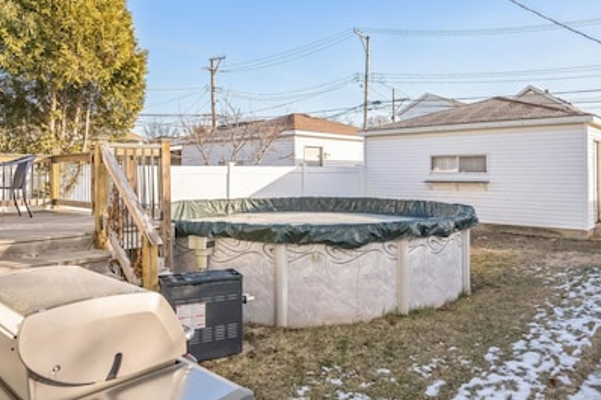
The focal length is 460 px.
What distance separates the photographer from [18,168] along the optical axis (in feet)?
18.8

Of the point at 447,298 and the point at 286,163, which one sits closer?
the point at 447,298

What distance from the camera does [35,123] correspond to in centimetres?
1061

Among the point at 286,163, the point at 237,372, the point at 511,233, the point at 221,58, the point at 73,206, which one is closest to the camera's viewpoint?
the point at 237,372

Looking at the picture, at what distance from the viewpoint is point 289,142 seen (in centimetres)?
1774

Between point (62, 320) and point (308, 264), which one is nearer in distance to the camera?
point (62, 320)

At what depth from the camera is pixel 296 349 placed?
420 cm

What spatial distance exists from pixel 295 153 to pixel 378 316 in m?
13.1

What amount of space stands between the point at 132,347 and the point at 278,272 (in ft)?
10.9

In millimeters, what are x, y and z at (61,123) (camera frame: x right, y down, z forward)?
(-5473, -1784, 10692)

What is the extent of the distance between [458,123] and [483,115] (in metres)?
0.72

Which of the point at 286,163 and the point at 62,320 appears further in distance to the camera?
the point at 286,163

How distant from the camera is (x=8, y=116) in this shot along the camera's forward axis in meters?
10.5

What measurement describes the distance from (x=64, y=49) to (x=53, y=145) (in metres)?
2.13

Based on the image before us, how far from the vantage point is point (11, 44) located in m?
9.17

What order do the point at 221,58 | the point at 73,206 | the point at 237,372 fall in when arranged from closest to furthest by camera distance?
the point at 237,372 < the point at 73,206 < the point at 221,58

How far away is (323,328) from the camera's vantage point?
4.72 metres

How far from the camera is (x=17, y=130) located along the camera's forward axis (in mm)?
10584

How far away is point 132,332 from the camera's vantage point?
4.70 feet

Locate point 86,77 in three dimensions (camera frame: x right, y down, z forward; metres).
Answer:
(-4.74, -2.74, 10.29)

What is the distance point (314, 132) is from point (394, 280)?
1376 centimetres

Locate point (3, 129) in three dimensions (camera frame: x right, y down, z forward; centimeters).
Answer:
(-668, -162, 1059)

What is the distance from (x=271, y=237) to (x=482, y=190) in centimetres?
818
